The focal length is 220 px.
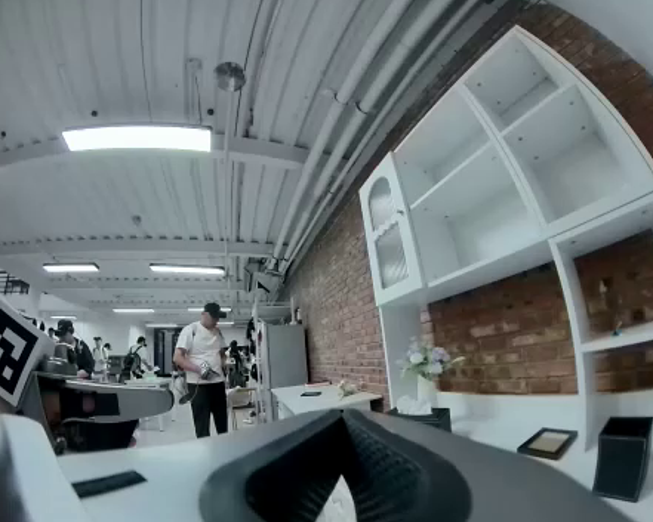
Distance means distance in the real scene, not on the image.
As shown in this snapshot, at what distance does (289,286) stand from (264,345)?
55.34 inches

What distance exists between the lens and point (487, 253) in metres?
0.728

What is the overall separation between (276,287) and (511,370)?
3.703 meters

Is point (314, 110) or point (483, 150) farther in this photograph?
point (314, 110)

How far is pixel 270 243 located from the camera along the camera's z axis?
352.7 cm

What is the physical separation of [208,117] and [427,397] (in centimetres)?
228.1

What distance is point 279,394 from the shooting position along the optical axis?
1746 millimetres

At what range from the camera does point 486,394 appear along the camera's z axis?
2.184 ft

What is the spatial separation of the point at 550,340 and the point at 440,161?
0.872 meters

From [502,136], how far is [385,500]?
77.4 cm

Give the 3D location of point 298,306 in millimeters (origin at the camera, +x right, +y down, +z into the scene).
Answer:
(-422, 673, 3252)

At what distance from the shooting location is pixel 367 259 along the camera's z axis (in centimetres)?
164.3

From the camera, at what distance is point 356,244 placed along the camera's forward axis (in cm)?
184.0

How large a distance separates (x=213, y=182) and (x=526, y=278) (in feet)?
8.793

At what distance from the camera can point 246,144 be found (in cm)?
182.5

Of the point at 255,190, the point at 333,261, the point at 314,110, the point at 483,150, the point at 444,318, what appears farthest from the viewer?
the point at 255,190

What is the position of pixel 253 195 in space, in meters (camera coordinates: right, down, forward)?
(-0.831, -0.761, 2.546)

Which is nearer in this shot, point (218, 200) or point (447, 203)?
point (447, 203)

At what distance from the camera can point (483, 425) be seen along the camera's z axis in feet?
1.689

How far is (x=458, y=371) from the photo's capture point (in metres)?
0.817

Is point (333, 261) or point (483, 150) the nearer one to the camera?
point (483, 150)

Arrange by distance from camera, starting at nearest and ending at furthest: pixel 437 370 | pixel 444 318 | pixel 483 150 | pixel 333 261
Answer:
pixel 483 150, pixel 437 370, pixel 444 318, pixel 333 261

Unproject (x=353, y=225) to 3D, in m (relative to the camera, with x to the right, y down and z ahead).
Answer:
(0.226, -0.307, 1.921)
